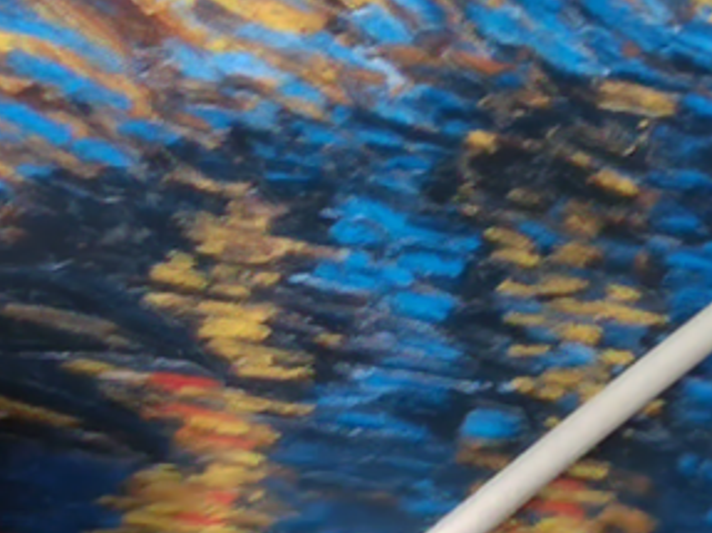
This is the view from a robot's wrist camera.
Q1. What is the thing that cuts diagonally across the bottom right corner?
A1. A plain off-white rod

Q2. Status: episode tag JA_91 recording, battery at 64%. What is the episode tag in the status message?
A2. The episode tag is JA_91.

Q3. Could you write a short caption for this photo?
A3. Thick strokes of blue, yellow and red paint cover a dark surface, with a pale rod crossing one corner.

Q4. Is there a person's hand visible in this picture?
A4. No, there is no hand in view.

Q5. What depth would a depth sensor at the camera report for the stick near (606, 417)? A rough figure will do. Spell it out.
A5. seventeen inches

